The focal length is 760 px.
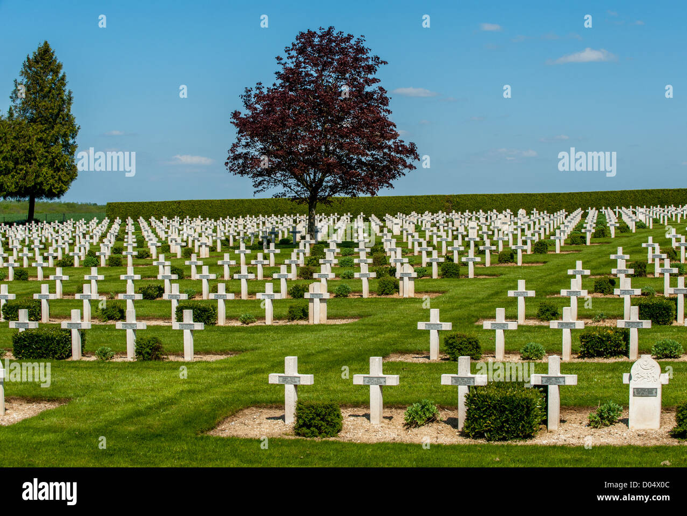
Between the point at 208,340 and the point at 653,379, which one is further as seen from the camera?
the point at 208,340

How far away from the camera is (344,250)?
37.5 metres

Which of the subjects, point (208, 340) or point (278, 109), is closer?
point (208, 340)

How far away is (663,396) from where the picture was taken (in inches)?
452

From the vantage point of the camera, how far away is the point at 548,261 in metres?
31.9

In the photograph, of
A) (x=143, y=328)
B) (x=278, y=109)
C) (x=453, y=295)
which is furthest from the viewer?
(x=278, y=109)

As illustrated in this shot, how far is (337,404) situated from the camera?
420 inches

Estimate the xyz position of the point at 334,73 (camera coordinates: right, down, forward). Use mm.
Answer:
(-459, -9785, 40220)

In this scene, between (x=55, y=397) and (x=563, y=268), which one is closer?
(x=55, y=397)

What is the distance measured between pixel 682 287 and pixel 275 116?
25384mm

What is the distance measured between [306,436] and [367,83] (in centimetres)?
3271

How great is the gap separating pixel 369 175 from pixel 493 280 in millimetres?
15170

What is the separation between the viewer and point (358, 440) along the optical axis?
10.1 metres

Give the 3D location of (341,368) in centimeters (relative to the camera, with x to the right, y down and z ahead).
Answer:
(-4, 207, 1420)

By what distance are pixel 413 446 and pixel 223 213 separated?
70105 mm

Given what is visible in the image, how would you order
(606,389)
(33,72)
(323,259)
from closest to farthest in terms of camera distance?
1. (606,389)
2. (323,259)
3. (33,72)

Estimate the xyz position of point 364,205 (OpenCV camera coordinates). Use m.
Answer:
(2.05, -5.22, 75.43)

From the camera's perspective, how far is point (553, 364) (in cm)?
1023

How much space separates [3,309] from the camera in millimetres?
20827

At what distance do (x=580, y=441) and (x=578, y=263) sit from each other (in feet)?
40.0

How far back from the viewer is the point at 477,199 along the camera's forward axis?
250 ft

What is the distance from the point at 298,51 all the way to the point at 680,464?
35089 millimetres

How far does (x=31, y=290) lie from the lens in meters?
26.8
